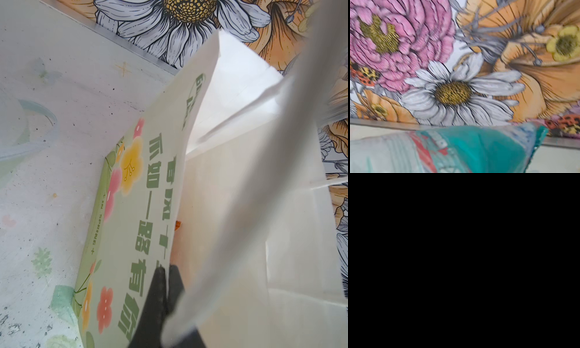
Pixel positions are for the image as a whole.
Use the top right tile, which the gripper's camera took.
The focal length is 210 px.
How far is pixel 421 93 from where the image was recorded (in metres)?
0.585

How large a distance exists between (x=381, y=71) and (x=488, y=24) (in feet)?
0.989

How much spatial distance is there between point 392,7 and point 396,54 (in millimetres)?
108

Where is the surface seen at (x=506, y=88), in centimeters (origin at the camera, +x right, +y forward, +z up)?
(9.0, 52.7, -1.1)

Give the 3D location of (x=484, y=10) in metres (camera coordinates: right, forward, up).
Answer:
(0.027, 0.421, 0.122)

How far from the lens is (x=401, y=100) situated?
2.040 feet

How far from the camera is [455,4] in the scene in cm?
42.1

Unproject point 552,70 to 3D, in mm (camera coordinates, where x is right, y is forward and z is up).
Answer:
(164, 477, 23)

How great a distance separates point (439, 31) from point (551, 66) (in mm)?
232

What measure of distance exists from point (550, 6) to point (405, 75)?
0.337 m

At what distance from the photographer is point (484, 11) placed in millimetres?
422

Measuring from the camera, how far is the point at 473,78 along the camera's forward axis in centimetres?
52.2

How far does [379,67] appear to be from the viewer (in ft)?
1.795

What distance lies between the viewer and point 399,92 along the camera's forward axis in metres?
0.598

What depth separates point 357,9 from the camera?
451 mm

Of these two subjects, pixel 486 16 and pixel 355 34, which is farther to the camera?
pixel 355 34

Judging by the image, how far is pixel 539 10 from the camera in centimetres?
41.1

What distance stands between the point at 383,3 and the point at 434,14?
4.32 inches

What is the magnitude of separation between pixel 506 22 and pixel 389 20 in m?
0.238
